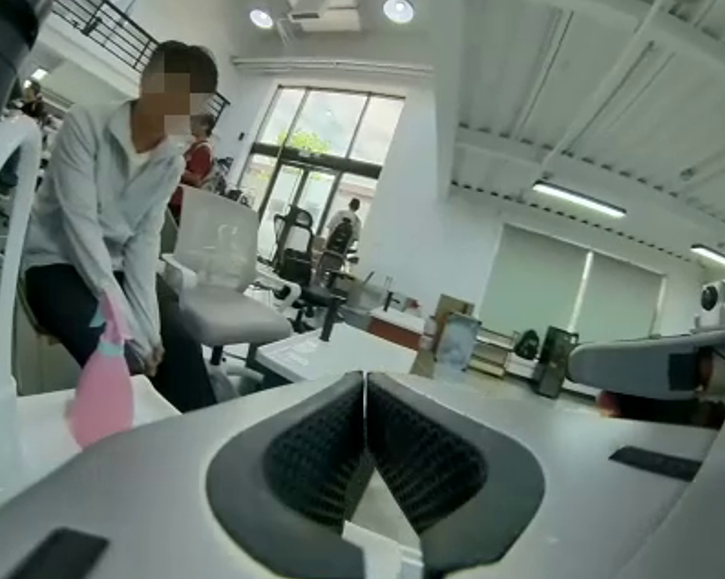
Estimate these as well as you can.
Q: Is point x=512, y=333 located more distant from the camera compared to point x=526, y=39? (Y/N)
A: Y
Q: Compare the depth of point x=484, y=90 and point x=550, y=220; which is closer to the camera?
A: point x=484, y=90
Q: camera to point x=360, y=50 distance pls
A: 4.3m
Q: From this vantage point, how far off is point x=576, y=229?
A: 4.1m
